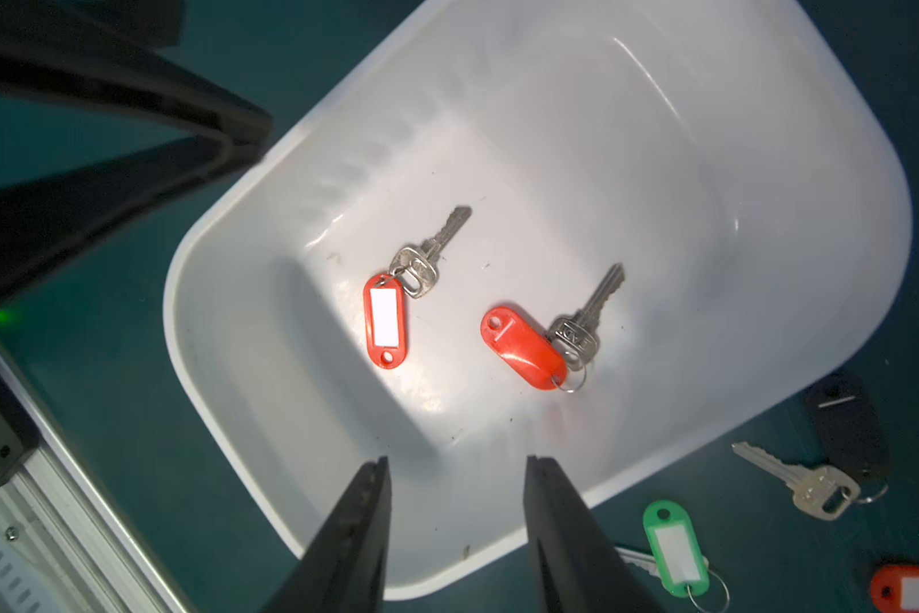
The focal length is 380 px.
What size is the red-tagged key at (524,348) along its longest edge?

about 1.9 in

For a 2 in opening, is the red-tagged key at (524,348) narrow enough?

yes

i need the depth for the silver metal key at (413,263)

about 7.9 in

